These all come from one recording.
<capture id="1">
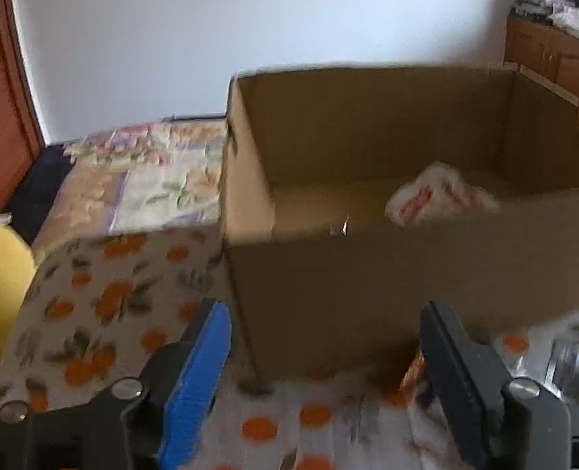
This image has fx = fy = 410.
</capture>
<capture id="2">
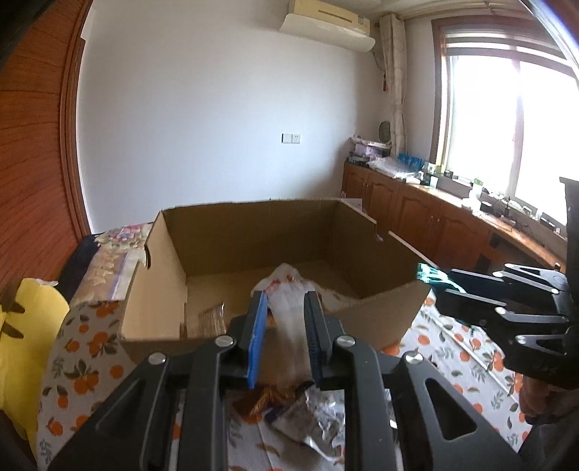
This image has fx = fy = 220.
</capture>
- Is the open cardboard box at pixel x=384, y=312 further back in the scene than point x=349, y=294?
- No
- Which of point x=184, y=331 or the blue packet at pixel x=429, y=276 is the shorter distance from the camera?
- The blue packet at pixel x=429, y=276
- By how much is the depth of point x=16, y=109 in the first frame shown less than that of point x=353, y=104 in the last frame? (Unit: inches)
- 41.1in
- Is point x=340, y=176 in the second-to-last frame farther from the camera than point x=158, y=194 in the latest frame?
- No
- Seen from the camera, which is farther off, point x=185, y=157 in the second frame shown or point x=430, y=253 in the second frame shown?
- Point x=185, y=157 in the second frame shown
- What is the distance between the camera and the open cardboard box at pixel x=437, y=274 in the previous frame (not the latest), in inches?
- 8.0in
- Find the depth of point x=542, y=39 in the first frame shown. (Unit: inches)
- 61.4in
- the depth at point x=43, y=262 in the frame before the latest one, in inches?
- 14.1in
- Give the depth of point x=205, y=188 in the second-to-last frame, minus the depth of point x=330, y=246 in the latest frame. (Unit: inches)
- 20.5in
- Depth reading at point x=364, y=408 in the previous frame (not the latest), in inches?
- 9.3in
